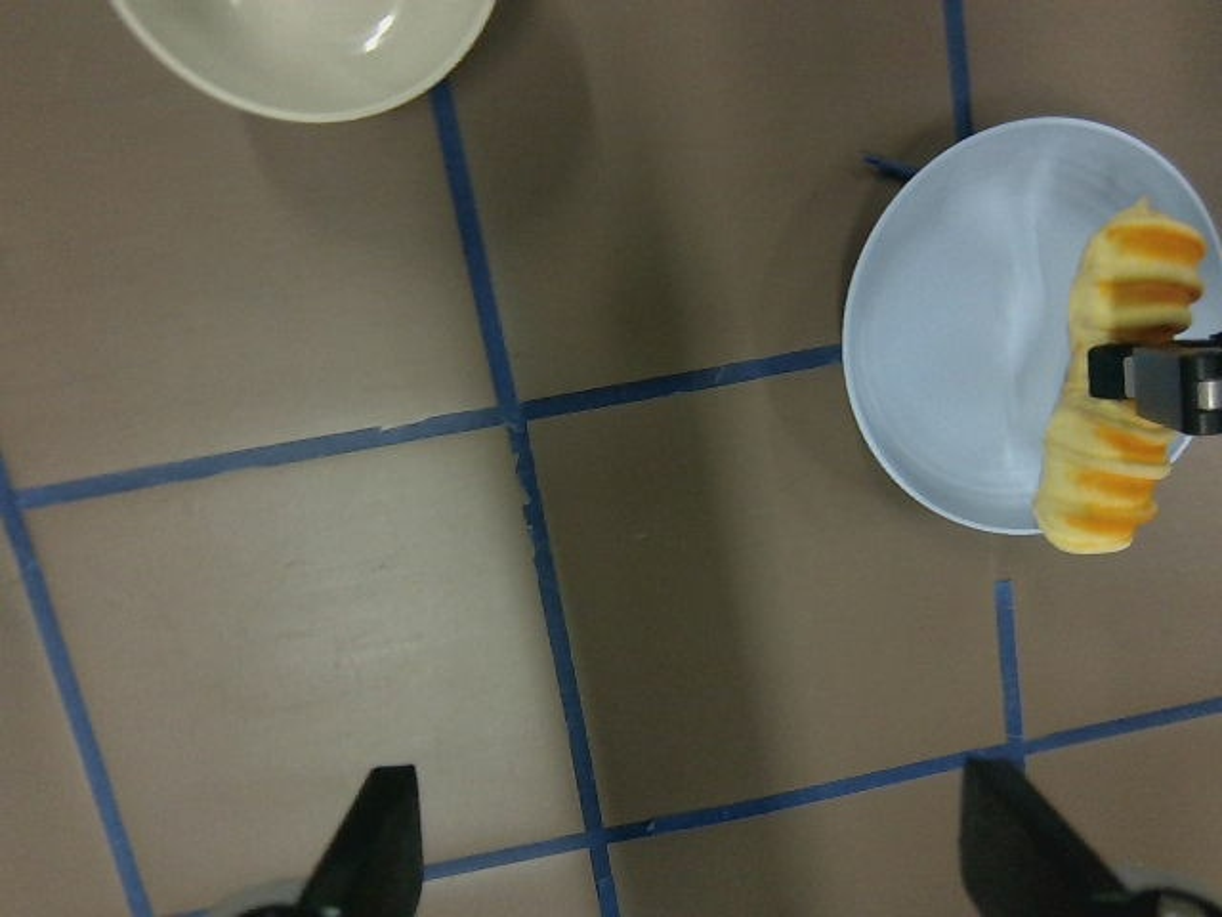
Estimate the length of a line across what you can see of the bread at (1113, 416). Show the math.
True span ≈ 13.8 cm
Opposite edges: (1089, 553), (1151, 209)
Span in the image = √((1151 − 1089)² + (553 − 209)²) = 350 px
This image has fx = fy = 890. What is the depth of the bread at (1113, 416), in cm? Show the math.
Depth = focal length × true span / span in the image = 890 × 13.8 / 350 = 35.1 cm
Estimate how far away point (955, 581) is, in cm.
47.7
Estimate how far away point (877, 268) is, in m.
0.423
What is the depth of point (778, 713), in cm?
48.1
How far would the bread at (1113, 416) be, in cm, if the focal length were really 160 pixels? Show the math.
Depth = focal length × true span / span in the image = 160 × 13.8 / 350 = 6.3 cm
